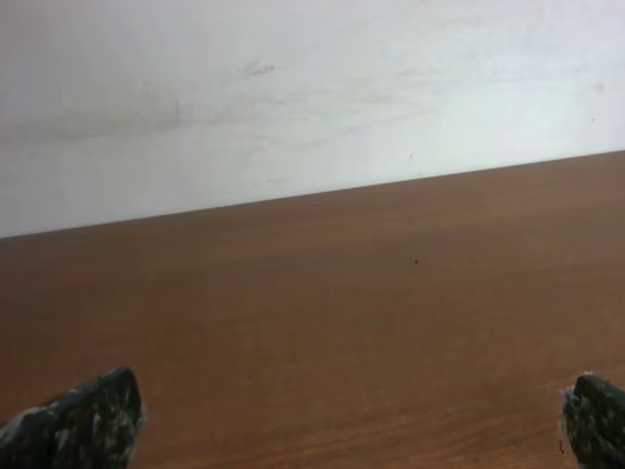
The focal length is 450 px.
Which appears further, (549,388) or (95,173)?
(95,173)

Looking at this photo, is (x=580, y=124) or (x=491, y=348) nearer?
(x=491, y=348)

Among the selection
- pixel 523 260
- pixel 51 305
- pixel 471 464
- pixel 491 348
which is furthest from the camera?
pixel 51 305

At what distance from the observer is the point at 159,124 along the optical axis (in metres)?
0.582

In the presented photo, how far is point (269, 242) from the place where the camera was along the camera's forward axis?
1.725 feet

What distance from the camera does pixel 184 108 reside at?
574 mm

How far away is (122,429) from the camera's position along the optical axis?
0.092 m

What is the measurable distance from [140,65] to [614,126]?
2.089 ft

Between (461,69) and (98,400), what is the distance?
1.904 feet

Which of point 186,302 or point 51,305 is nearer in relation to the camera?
point 186,302

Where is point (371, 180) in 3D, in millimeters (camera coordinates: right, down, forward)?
(85, -77, 626)

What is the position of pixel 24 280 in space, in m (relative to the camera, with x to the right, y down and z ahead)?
(-0.318, 0.051, 0.534)

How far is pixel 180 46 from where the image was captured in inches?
21.29

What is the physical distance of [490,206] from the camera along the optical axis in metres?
0.524

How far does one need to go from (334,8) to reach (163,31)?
0.198 meters

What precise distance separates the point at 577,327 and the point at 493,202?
23.0cm

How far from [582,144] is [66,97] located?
68.2 cm

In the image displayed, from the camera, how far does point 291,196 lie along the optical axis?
63.4cm

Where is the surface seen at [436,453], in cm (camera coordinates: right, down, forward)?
(7.6, 13.3, 26.4)

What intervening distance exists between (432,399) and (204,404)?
0.162m

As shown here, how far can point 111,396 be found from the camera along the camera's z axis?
0.088m

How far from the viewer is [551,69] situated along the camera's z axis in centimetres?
56.0

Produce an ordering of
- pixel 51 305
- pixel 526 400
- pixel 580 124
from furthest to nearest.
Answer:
pixel 580 124 > pixel 51 305 > pixel 526 400
